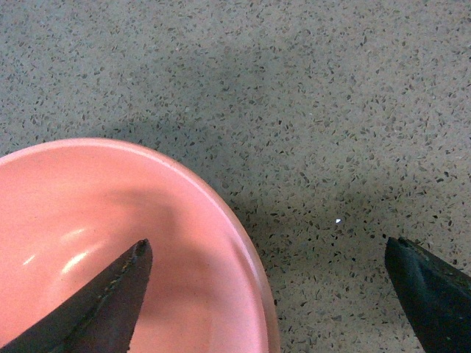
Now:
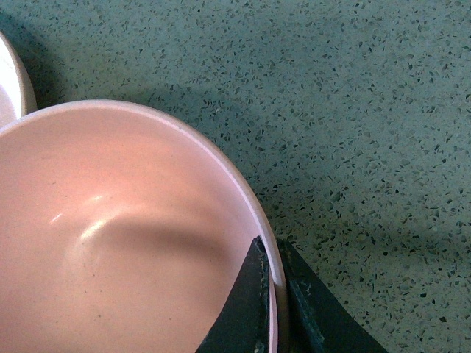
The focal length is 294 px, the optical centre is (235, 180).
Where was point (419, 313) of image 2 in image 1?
out of view
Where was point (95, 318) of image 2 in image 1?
out of view
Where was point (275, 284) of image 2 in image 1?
on the gripper
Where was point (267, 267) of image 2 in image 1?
on the gripper
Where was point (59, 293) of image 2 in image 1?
out of view
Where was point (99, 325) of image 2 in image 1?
out of view
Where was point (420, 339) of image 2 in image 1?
out of view
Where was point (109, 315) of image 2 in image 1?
out of view
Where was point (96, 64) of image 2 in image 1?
out of view
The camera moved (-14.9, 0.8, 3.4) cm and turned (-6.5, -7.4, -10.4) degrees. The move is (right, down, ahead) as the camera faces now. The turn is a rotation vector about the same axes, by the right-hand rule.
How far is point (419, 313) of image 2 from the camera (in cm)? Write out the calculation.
In image 1: out of view, so can't triangulate
Estimated depth ≈ 12.1 cm
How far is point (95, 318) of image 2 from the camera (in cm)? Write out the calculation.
In image 1: out of view, so can't triangulate
Estimated depth ≈ 13.5 cm
